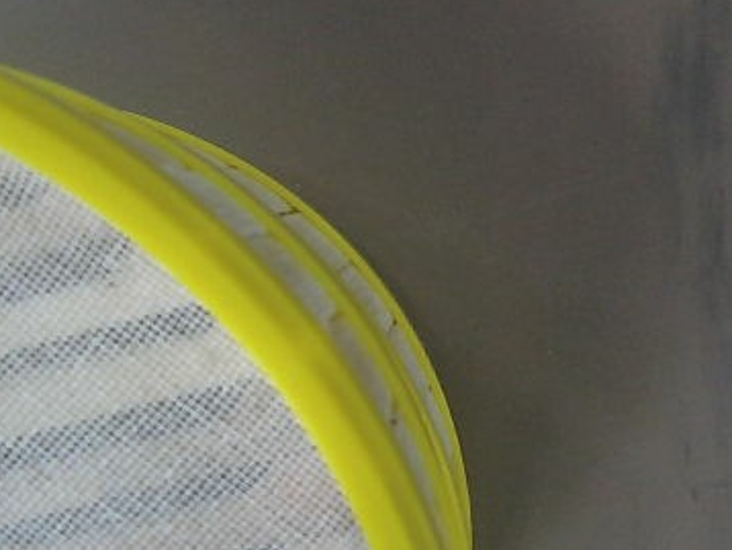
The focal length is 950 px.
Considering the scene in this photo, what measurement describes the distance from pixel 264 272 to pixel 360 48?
5.16 inches

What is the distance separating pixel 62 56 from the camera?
245 millimetres

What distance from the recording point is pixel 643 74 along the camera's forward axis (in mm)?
232

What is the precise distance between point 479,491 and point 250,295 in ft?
0.473

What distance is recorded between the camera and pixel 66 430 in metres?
0.157

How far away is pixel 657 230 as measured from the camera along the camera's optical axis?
0.235 m

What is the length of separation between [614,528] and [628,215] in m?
0.081

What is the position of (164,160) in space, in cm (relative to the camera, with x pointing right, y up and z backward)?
(-2.7, 1.6, -13.1)

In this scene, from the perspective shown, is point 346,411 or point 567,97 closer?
point 346,411

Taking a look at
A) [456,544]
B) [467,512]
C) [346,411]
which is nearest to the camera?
[346,411]

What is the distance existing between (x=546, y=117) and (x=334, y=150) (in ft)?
0.175

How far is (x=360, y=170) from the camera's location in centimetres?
24.0

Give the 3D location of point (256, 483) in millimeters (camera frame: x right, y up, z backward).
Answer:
(-18, -34, -154)

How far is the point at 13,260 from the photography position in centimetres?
15.4

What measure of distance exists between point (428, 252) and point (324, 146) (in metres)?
0.037

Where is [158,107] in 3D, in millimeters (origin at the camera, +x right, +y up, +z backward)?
(-52, 42, -244)

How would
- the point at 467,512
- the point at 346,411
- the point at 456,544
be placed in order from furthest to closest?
the point at 467,512 > the point at 456,544 > the point at 346,411

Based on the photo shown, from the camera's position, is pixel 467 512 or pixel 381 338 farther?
pixel 467 512

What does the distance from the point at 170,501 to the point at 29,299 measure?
40 mm

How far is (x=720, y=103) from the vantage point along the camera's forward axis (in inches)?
9.10

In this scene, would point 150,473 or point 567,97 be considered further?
point 567,97

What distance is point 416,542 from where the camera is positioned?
118 mm

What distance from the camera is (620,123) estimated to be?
234mm
